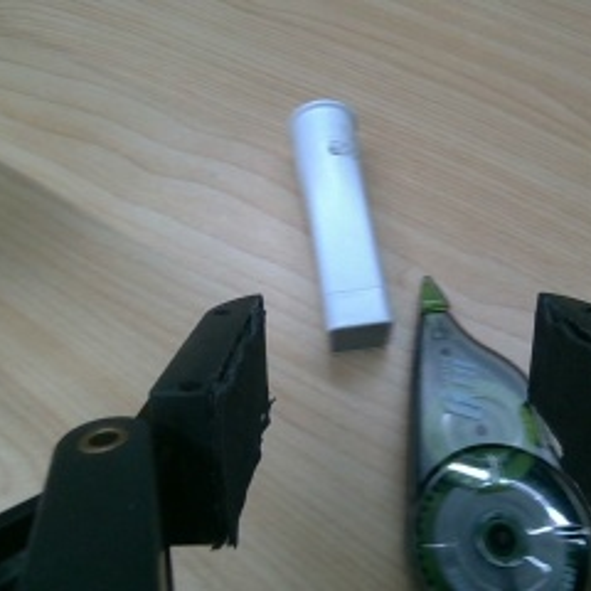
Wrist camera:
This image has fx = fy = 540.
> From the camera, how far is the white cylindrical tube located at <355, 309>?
I'd say 15.7cm.
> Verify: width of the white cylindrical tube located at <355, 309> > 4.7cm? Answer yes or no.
No
